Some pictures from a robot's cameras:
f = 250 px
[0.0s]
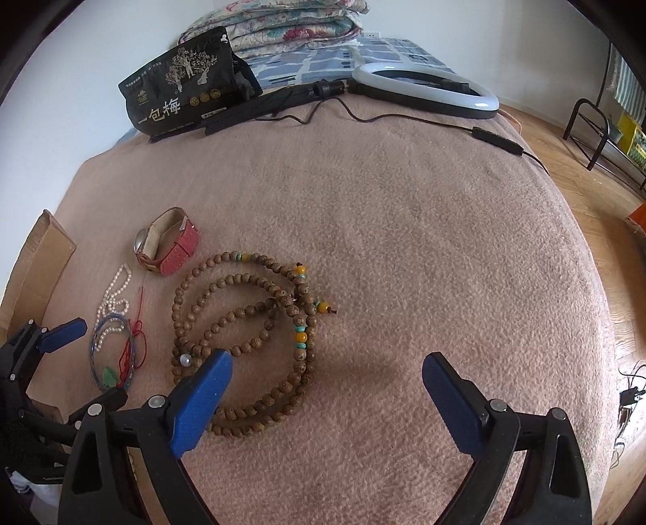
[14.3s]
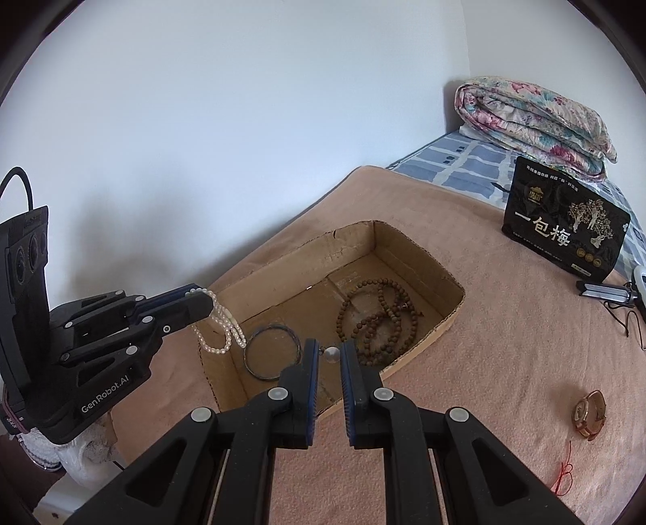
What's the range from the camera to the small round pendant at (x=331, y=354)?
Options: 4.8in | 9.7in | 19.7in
4.8in
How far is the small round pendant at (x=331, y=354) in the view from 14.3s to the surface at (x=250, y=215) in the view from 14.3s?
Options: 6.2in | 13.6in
13.6in
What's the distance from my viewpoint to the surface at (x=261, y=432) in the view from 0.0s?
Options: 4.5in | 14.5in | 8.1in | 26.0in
4.5in
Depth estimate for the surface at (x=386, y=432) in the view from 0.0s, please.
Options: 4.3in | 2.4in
4.3in
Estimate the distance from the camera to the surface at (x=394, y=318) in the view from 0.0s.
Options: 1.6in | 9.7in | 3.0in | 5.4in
5.4in
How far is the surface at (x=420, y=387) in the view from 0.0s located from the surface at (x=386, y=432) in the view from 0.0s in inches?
1.2in
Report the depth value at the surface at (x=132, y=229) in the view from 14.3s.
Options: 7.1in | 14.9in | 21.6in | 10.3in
10.3in
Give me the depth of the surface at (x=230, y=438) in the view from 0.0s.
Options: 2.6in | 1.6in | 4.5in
4.5in
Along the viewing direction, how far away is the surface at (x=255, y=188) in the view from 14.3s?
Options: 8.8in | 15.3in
15.3in
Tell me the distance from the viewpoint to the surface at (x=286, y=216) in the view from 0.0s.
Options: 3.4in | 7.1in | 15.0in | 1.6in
7.1in
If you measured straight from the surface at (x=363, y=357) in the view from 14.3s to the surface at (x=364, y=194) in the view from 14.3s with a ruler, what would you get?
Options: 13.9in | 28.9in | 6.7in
13.9in
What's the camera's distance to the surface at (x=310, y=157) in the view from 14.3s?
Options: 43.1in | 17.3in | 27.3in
17.3in
